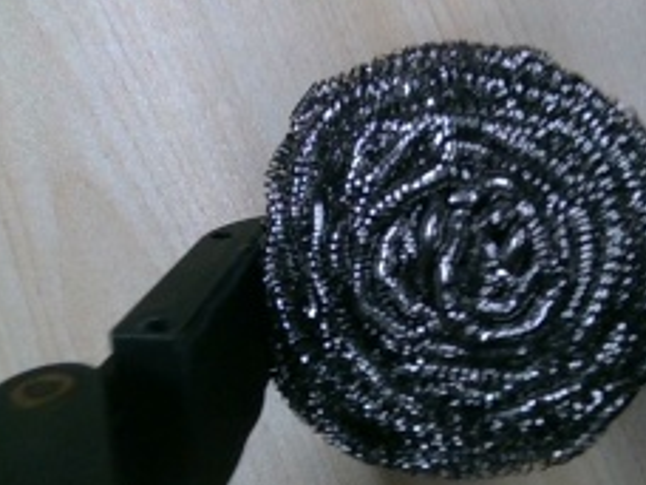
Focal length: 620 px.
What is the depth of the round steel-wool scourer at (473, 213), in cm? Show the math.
True size ≈ 5.9 cm
Edge pixels: (473, 46), (473, 475)
Size in pixels = 475 − 46 = 429 px
Depth = focal length × true size / size in pixels = 620 × 5.9 / 429 = 8.5 cm
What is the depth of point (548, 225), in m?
0.081
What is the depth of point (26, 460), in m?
0.053
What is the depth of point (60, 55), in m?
0.113
